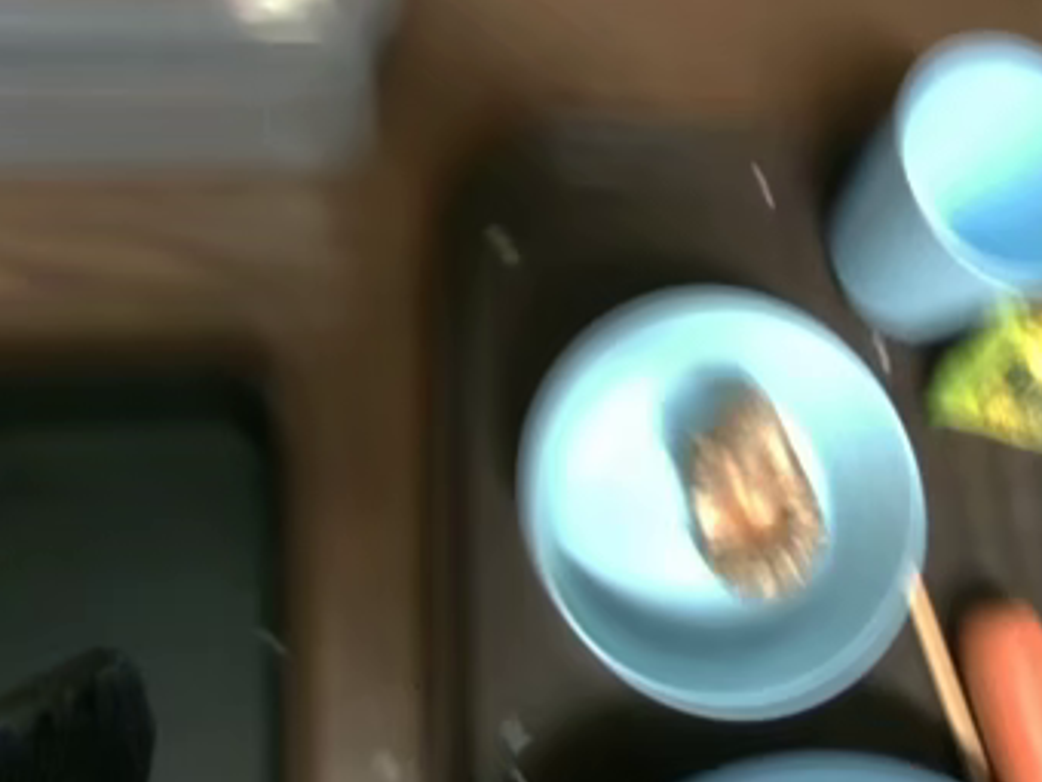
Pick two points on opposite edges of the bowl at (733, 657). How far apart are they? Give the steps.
True span: about 11.8 cm
Edge pixels: (566, 615), (880, 391)
Span in the image = sqrt((880 - 566)^2 + (615 - 391)^2) = 386 px
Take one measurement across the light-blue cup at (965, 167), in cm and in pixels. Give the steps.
True span: about 7.8 cm
Edge pixels: (929, 57), (1008, 296)
Span in the image = sqrt((1008 - 929)^2 + (296 - 57)^2) = 252 px
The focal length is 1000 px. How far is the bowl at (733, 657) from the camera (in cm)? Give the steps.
Depth = focal length * true span / span in the image = 1000 * 11.8 / 386 = 30.6 cm
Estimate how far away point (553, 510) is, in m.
0.325
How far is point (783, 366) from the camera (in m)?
0.324
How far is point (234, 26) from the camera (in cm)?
26.0
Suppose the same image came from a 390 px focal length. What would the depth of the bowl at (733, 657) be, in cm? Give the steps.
Depth = focal length * true span / span in the image = 390 * 11.8 / 386 = 11.9 cm
